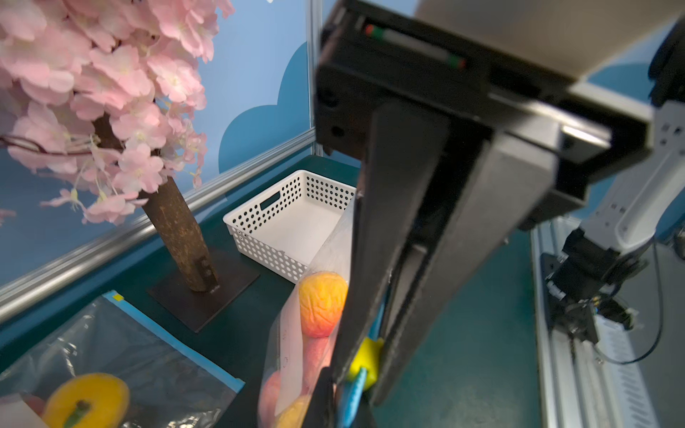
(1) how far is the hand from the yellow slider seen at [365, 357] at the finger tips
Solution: 0.016 m
